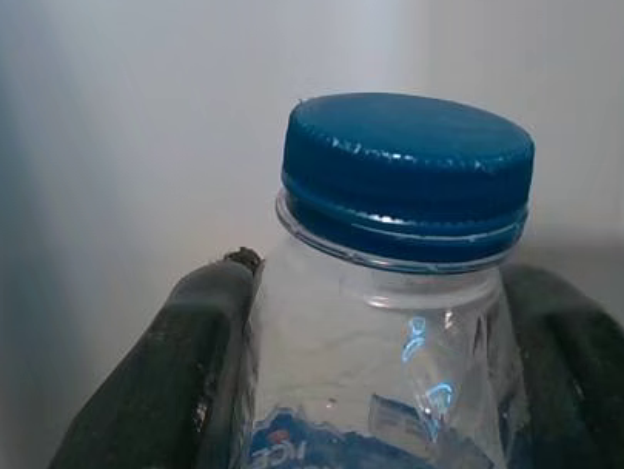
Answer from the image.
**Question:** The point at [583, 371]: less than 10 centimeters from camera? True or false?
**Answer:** true

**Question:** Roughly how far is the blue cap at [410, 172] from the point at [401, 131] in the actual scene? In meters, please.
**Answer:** 0.008

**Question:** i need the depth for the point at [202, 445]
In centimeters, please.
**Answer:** 6.4

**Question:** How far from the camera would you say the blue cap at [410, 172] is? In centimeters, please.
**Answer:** 6.6

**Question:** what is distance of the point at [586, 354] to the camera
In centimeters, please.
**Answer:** 6.9

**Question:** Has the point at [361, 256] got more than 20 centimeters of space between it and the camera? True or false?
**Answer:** false

